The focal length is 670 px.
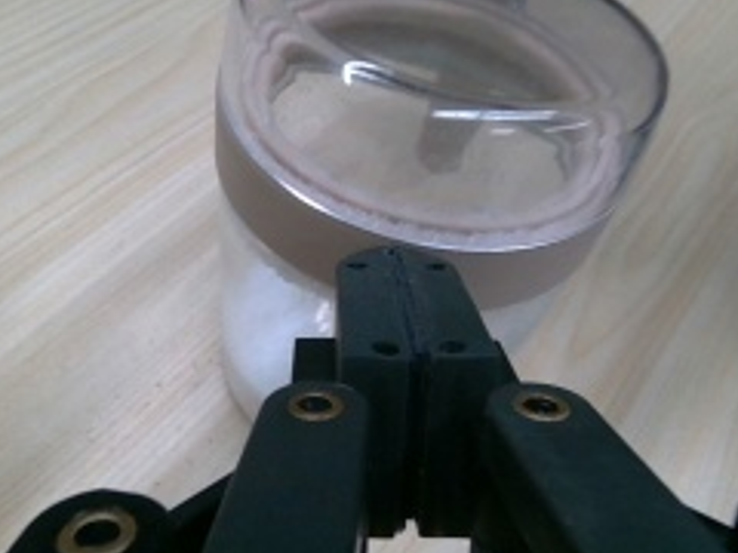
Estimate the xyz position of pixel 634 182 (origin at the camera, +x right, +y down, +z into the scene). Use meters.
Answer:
(0.106, -0.037, 0.271)

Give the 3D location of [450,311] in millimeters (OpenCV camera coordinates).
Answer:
(11, 5, 94)

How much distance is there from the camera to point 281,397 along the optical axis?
77 millimetres

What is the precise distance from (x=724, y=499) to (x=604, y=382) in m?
0.045

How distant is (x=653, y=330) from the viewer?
8.85 inches

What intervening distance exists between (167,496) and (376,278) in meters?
0.097

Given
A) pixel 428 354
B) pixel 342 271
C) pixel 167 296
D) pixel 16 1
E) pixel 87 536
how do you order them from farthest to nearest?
pixel 16 1, pixel 167 296, pixel 342 271, pixel 428 354, pixel 87 536

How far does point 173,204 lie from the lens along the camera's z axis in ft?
0.740

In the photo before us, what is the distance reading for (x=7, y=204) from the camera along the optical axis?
0.214 m

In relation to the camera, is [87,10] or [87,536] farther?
[87,10]

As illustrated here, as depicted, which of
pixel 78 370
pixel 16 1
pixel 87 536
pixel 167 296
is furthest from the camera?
pixel 16 1

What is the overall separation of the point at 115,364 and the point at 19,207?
70 mm

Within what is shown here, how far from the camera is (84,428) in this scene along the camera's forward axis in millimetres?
171

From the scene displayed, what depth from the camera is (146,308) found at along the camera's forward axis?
19.8cm

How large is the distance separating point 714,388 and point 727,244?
7.0 cm

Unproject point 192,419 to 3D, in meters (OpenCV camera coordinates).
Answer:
(-0.048, 0.039, 0.178)

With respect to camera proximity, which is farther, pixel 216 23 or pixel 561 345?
pixel 216 23

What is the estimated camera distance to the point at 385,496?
3.34 inches

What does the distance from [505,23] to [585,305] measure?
0.107 meters

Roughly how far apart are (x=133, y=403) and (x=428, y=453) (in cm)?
11.9

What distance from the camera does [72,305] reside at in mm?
194

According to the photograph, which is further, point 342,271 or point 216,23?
point 216,23

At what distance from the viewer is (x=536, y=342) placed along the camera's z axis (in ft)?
0.697
